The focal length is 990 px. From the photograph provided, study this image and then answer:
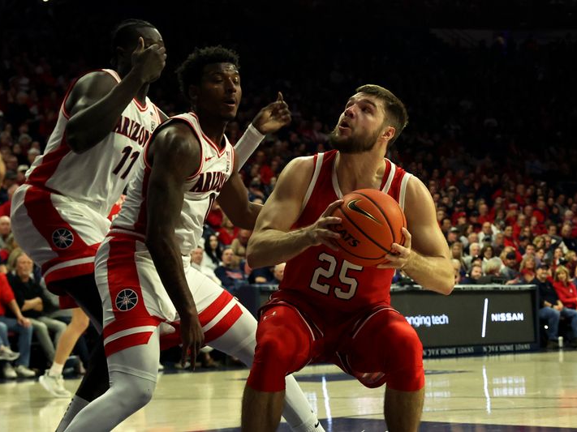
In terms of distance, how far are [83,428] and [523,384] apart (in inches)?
238

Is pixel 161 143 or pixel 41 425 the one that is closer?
pixel 161 143

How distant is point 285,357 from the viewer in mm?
4074

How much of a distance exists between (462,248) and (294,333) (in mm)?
11960

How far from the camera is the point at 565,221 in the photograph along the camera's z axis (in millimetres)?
20136

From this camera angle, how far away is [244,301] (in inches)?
465

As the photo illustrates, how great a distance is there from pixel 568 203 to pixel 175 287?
19069 millimetres

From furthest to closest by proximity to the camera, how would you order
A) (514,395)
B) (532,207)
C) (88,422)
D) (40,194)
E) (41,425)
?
(532,207)
(514,395)
(41,425)
(40,194)
(88,422)

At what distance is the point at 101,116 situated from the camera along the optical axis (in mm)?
4225

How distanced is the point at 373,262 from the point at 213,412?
11.7ft

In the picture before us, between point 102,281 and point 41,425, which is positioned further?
point 41,425

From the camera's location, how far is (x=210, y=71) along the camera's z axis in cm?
446

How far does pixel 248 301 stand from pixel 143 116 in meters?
7.20

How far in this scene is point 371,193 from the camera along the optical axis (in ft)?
13.5

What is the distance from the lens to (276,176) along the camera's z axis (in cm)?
1716

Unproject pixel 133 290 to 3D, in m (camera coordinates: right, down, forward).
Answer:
(-0.65, 0.31, 4.15)

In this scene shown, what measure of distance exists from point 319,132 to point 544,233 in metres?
5.14

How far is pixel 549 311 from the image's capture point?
1575cm

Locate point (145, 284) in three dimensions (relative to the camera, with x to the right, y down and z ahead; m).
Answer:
(-0.60, 0.29, 4.18)

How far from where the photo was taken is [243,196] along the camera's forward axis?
16.0 ft

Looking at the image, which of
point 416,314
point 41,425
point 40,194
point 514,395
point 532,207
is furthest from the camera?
point 532,207

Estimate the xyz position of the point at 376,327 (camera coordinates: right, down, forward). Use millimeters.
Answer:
(376, 476, 4259)

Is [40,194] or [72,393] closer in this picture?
[40,194]
